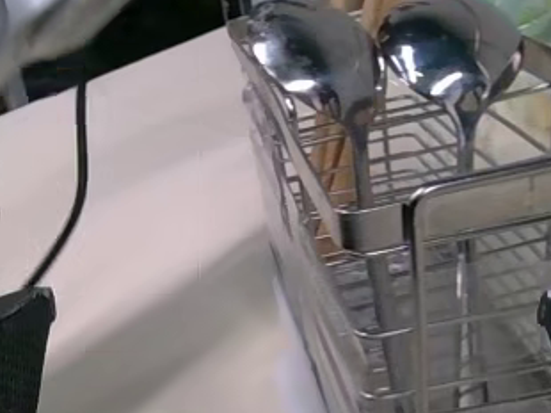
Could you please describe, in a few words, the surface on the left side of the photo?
A plain white or off-white surface
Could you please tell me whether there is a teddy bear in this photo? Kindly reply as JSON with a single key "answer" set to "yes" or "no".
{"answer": "no"}
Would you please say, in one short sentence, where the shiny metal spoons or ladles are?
The shiny metal spoons or ladles are standing in a metal wire basket.
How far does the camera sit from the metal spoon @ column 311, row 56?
8.4 in from the camera.
